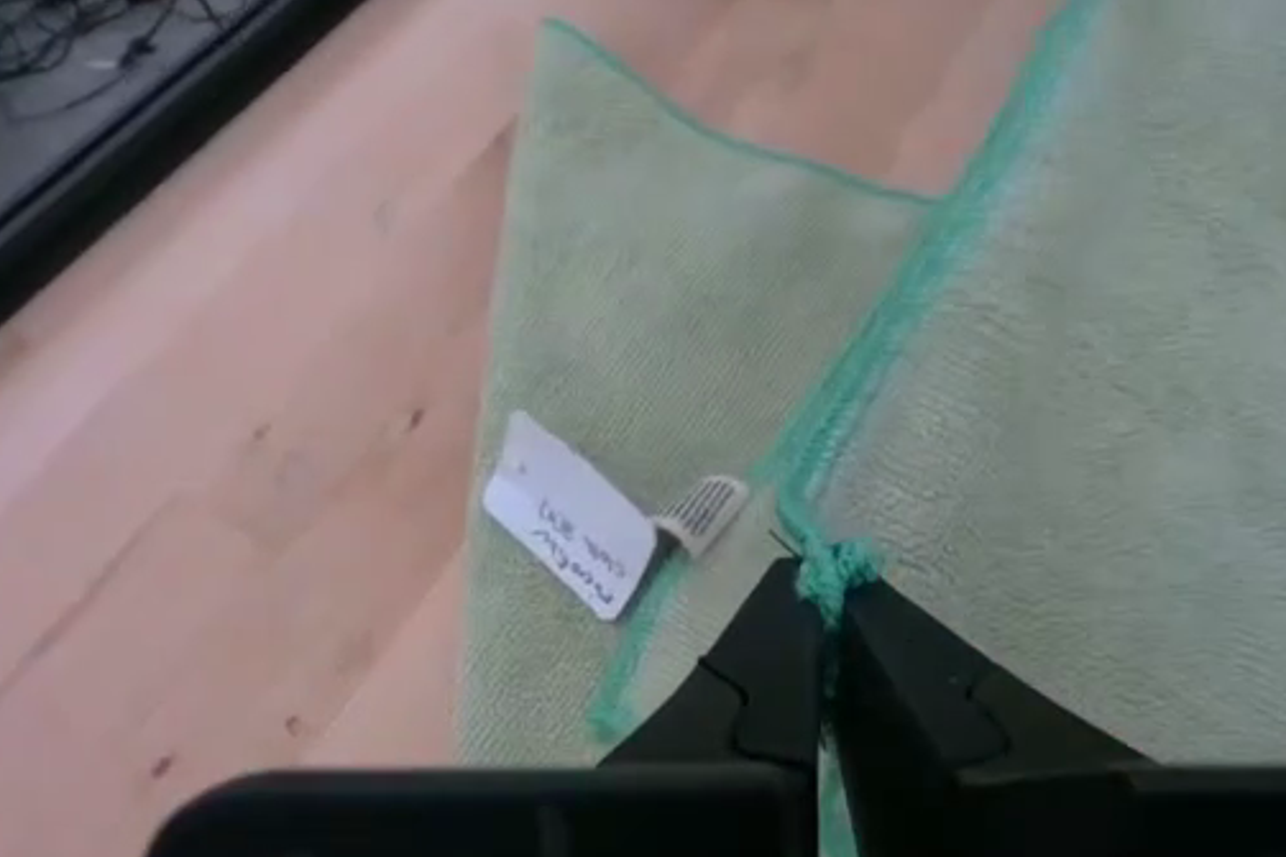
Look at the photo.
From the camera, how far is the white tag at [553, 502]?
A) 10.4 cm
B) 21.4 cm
B) 21.4 cm
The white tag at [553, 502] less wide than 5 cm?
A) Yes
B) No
A) Yes
